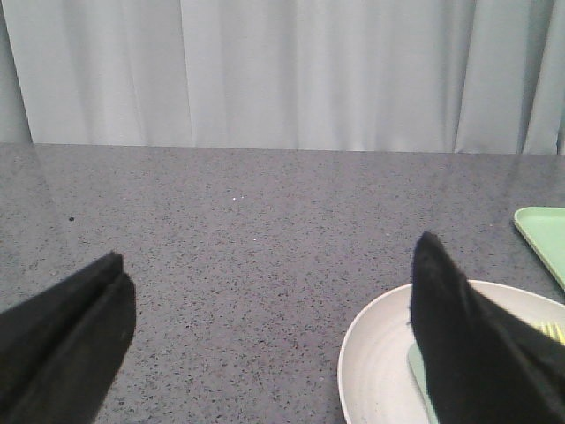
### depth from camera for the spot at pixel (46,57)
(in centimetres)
71.3

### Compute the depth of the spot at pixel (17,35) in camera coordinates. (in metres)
0.700

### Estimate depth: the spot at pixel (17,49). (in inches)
28.0

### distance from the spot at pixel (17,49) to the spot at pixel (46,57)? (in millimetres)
49

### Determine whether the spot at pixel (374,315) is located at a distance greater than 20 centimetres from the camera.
Yes

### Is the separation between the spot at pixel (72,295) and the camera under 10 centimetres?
Yes

